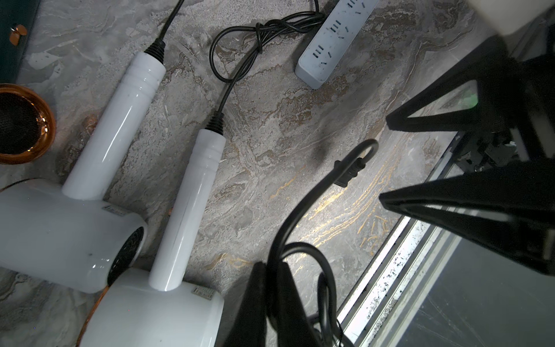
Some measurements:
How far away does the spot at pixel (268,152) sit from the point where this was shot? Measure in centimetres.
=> ~26 cm
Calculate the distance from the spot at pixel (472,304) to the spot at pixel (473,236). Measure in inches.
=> ~10 in
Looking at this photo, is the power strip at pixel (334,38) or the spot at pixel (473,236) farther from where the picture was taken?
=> the power strip at pixel (334,38)
